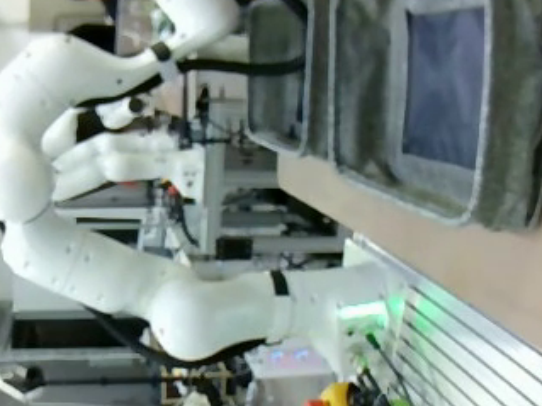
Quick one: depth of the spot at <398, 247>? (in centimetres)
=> approximately 72.4 centimetres
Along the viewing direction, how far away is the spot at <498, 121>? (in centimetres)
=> approximately 44.4 centimetres
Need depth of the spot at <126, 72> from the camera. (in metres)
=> approximately 0.805 metres
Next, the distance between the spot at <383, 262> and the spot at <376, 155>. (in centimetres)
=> approximately 36.6 centimetres
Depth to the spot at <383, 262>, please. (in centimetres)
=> approximately 104.3 centimetres
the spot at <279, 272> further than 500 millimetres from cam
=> yes
